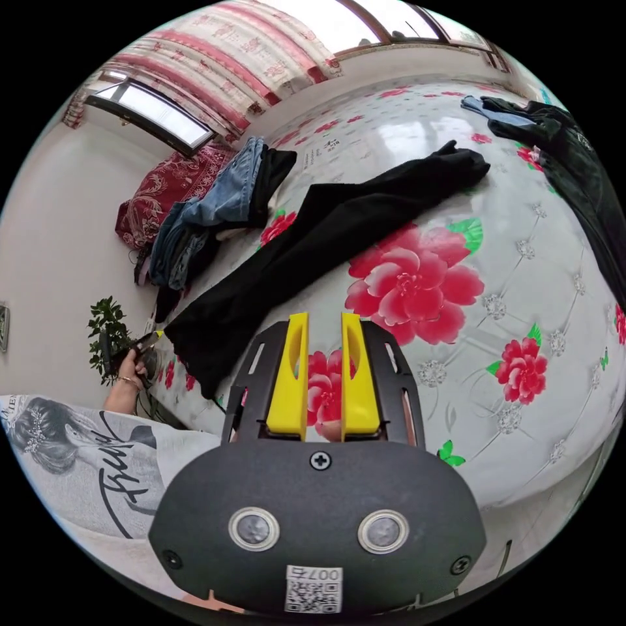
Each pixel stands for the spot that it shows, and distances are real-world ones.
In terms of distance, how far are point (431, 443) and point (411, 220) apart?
0.36m

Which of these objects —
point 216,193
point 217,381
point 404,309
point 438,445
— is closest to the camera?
point 438,445

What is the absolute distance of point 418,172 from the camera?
243mm

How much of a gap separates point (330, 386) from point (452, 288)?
23.7cm

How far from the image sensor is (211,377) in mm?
413

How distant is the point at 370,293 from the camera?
28.7cm

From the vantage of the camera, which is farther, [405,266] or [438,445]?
[405,266]

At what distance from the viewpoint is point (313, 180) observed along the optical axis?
507 mm

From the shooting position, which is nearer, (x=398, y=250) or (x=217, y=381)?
(x=398, y=250)

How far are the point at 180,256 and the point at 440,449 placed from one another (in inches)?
38.03

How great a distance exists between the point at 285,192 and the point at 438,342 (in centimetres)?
68.4

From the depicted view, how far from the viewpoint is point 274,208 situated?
1.819 ft

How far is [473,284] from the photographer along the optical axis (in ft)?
0.65

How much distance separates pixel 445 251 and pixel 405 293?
0.324 feet

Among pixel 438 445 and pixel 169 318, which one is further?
pixel 169 318

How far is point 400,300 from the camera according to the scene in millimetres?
256

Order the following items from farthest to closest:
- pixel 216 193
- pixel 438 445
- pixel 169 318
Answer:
pixel 169 318 > pixel 216 193 > pixel 438 445

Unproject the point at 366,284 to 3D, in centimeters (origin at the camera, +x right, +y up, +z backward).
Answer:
(8.6, 5.9, -29.6)

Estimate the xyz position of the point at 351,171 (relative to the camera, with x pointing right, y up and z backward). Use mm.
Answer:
(107, 428, -419)

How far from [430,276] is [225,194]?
700mm

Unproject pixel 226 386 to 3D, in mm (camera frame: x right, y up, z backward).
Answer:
(-221, -167, -411)

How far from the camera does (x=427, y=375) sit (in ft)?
0.68

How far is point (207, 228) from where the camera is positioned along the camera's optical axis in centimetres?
61.1
